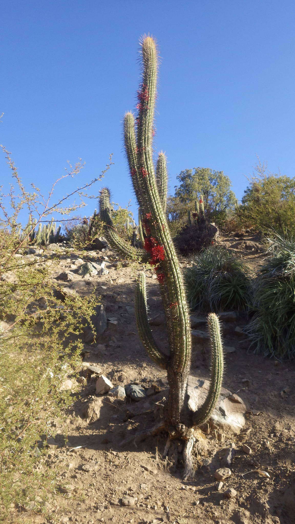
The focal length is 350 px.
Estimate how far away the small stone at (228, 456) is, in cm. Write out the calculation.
Endpoints: (227, 447), (227, 466)
Actual span ≈ 20.6 cm
Span in the image = 466 − 447 = 19 px
Depth = focal length × actual span ÷ span in the image = 350 × 20.6 ÷ 19 = 379.5 cm
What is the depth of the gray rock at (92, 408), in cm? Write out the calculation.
Endpoints: (95, 397), (89, 423)
Actual span ≈ 34.2 cm
Span in the image = √((95 − 89)² + (423 − 397)²) = 27 px
Depth = focal length × actual span ÷ span in the image = 350 × 34.2 ÷ 27 = 443.3 cm
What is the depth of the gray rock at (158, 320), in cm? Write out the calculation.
Endpoints: (148, 320), (165, 320)
Actual span ≈ 32.5 cm
Span in the image = 165 − 148 = 17 px
Depth = focal length × actual span ÷ span in the image = 350 × 32.5 ÷ 17 = 669.1 cm
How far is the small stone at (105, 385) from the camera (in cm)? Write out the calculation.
Endpoints: (103, 375), (103, 394)
Actual span ≈ 27.3 cm
Span in the image = 394 − 375 = 19 px
Depth = focal length × actual span ÷ span in the image = 350 × 27.3 ÷ 19 = 502.9 cm
